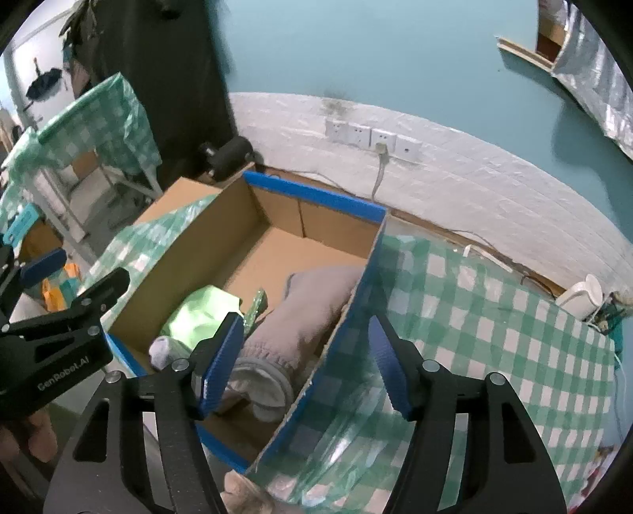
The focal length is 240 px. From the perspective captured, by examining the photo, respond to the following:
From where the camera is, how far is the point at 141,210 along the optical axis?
1114mm

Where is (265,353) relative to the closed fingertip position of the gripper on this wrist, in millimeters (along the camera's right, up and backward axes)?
(-35, -45, -60)

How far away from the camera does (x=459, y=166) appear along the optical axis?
24.16 inches

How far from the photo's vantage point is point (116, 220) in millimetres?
1093

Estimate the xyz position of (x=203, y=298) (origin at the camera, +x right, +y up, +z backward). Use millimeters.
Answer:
(-150, -62, -330)

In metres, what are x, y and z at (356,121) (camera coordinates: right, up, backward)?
(0.167, 0.448, -0.718)

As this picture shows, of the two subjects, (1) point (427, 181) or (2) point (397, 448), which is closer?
(2) point (397, 448)

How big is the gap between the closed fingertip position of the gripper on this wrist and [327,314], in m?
0.107

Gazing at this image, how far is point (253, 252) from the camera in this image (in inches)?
15.62

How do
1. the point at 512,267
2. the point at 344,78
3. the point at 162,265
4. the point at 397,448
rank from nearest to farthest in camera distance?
1. the point at 397,448
2. the point at 162,265
3. the point at 344,78
4. the point at 512,267

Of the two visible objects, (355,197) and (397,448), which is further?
(355,197)

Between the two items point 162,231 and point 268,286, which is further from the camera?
point 162,231

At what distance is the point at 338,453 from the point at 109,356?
0.242 m

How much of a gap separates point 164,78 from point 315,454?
109.6 cm

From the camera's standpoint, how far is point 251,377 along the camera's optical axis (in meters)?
0.216

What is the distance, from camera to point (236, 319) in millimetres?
106

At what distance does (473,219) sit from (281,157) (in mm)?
836

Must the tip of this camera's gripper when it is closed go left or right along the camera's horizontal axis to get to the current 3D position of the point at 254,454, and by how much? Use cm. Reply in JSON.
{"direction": "left", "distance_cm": 5.2}

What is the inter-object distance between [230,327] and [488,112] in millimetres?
747

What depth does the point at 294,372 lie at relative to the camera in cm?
19.5

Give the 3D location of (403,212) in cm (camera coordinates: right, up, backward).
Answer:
(37.7, 16.9, -88.5)

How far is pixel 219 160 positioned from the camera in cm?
92.7

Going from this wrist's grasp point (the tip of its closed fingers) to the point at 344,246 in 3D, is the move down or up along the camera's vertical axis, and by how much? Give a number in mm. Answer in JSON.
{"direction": "up", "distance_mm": 51}

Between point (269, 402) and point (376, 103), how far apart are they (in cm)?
78.4

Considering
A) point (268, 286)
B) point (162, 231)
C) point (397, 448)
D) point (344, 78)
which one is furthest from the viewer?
point (344, 78)

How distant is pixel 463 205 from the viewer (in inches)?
27.44

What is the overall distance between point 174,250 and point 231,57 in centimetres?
92.5
